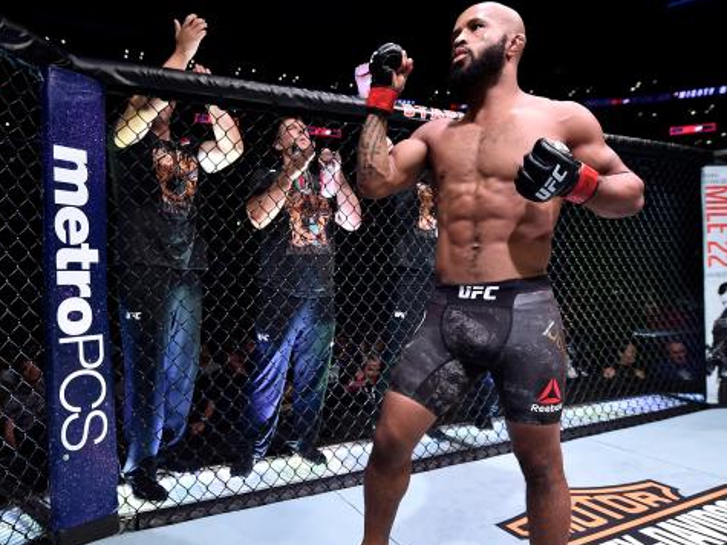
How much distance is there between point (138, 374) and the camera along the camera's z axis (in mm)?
2004

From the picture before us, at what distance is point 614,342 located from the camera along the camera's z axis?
5.00 meters

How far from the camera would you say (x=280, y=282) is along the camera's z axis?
238 centimetres

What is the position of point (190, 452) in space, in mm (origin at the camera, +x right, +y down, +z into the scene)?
(-884, 923, 2779)

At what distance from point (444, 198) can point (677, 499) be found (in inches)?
56.5

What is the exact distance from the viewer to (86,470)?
1597 mm

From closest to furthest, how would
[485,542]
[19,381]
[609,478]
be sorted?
[485,542]
[609,478]
[19,381]

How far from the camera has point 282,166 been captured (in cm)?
247

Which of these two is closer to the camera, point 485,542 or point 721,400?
point 485,542

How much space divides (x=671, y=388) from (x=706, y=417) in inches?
21.8

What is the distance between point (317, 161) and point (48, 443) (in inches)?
70.0

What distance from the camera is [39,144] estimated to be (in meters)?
1.67

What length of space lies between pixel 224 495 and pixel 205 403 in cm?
201

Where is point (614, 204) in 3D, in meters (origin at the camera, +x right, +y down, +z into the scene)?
(0.56, -0.15, 1.23)

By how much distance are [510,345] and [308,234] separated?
4.56 ft

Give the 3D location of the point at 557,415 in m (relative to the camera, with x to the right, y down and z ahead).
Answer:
(0.43, 0.32, 1.19)

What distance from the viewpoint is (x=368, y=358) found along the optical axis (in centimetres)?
379

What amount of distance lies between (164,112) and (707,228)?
9.55 ft

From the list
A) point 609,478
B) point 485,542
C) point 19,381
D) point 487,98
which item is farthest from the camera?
point 19,381

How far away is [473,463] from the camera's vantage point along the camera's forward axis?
89.3 inches

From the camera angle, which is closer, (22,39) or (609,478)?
(22,39)

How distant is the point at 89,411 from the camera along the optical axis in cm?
161

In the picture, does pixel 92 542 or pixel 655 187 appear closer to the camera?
pixel 92 542
